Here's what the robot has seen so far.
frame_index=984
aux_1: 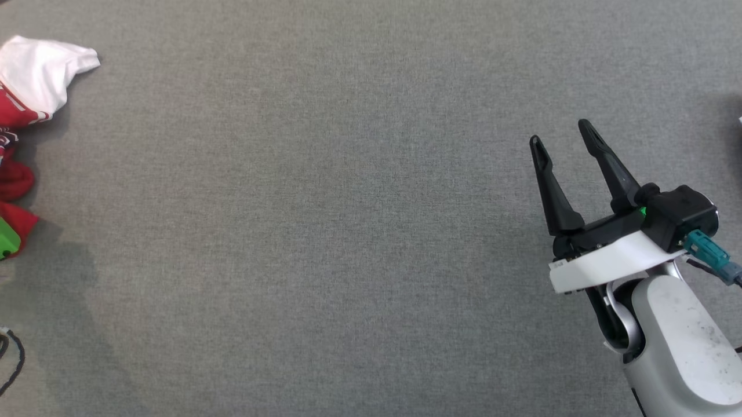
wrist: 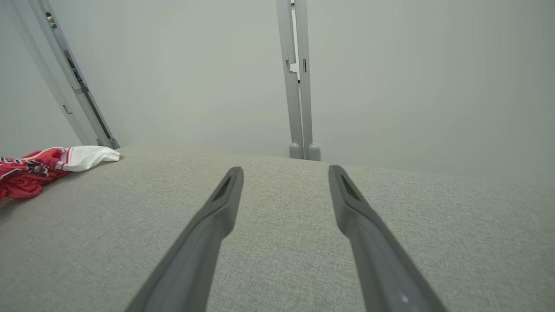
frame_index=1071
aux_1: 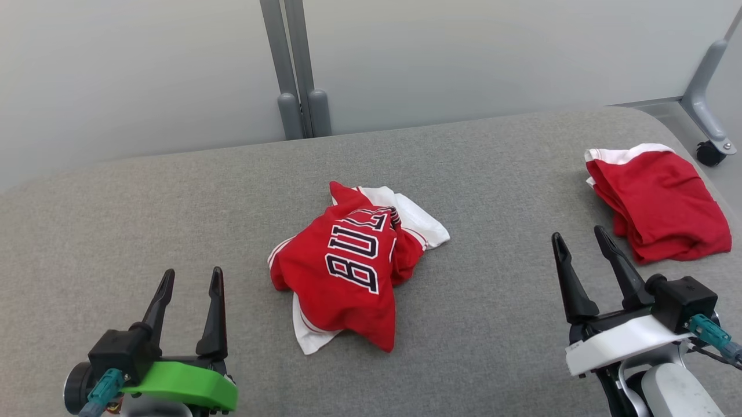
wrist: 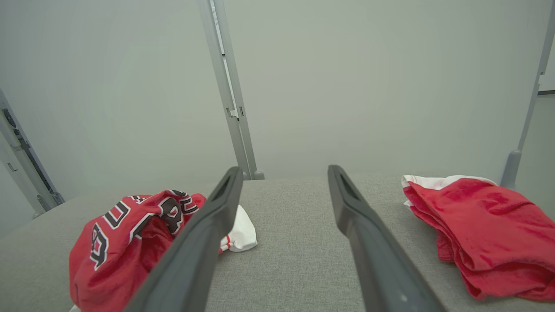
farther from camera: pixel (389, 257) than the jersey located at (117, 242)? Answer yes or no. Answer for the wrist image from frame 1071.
no

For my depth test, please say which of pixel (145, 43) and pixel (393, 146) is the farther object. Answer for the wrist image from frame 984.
pixel (145, 43)

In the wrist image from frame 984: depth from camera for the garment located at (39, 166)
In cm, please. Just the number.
40.3

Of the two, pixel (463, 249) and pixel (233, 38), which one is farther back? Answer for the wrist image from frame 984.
pixel (233, 38)

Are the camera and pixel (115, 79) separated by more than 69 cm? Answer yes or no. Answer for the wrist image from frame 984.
yes

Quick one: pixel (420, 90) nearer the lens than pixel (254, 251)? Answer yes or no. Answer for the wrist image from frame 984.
no

